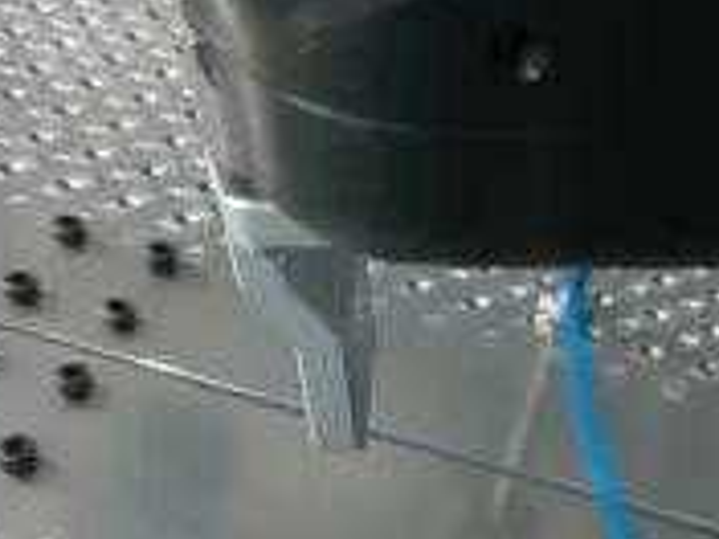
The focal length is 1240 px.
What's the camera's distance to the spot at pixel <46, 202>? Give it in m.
0.42

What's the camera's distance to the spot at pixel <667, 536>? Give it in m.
0.34

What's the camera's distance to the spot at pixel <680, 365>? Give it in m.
0.40

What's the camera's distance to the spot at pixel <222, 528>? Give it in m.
0.32

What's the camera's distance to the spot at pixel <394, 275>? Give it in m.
0.41

